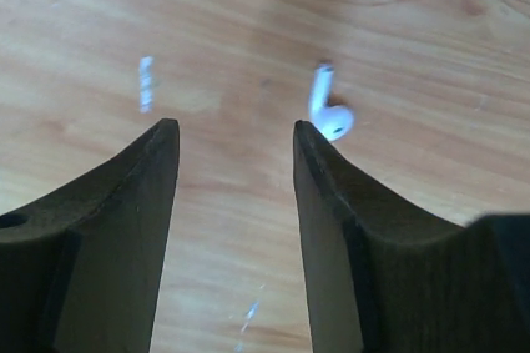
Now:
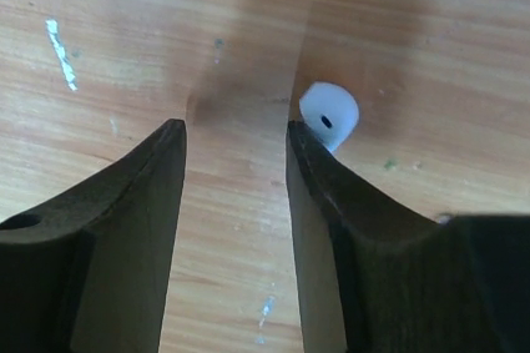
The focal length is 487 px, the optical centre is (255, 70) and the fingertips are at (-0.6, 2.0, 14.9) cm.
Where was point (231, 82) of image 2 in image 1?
[268, 112]
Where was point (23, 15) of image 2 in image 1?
[124, 52]
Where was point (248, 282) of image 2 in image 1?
[241, 286]
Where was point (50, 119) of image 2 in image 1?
[116, 134]
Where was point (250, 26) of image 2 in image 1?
[289, 73]
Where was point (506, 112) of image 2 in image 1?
[443, 141]
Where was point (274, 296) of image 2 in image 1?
[260, 299]
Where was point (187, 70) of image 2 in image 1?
[238, 101]
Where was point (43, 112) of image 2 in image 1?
[111, 129]
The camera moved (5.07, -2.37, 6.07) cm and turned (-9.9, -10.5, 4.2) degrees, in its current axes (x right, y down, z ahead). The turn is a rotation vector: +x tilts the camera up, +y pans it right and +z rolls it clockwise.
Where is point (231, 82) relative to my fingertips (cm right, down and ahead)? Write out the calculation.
In image 1: (268, 112)
Lens distortion: small
Without the rotation = (268, 112) rotated by (9.9, 10.5, -4.2) degrees = (359, 23)
Shift in x = 359 - 231 = 128 px
Pixels from centre = 359 - 255 = 104 px
Depth = (focal length × move right - pixels from centre × move ahead) / shift = (487 × 5.07 - 104 × 6.07) / 128 = (2469.09 - 631.28) / 128 = 1837.81 / 128 = 14.4 cm
Right of the camera = (x - centre x) × depth / focal length = (231 - 255) × 14.4 / 487 = -0.7 cm
Down from the camera = (y - centre y) × depth / focal length = (82 - 70) × 14.4 / 487 = 0.4 cm
From the fingertips = (right, down, depth) - fingertips = (-0.7, 0.4, 14.4) - (-0.6, 2.0, 14.9) = (-0.1, -1.6, -0.5) cm
If I closed now, would that point be between the fingertips? maybe
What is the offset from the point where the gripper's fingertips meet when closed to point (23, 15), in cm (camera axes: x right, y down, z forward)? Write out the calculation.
In image 1: (124, 52)
Lens distortion: small
Without the rotation = (124, 52) rotated by (9.9, 10.5, -4.2) degrees = (211, -25)
Shift in x = 211 - 23 = 188 px
Pixels from centre = 211 - 255 = -44 px
Depth = (focal length × move right - pixels from centre × move ahead) / shift = (487 × 5.07 - (-44) × 6.07) / 188 = (2469.09 - (-267.08)) / 188 = 2736.17 / 188 = 14.6 cm
Right of the camera = (x - centre x) × depth / focal length = (23 - 255) × 14.6 / 487 = -7.0 cm
Down from the camera = (y - centre y) × depth / focal length = (15 - 70) × 14.6 / 487 = -1.6 cm
From the fingertips = (right, down, depth) - fingertips = (-7.0, -1.6, 14.6) - (-0.6, 2.0, 14.9) = (-6.4, -3.6, -0.3) cm
If I closed now, would that point be between the fingertips? no
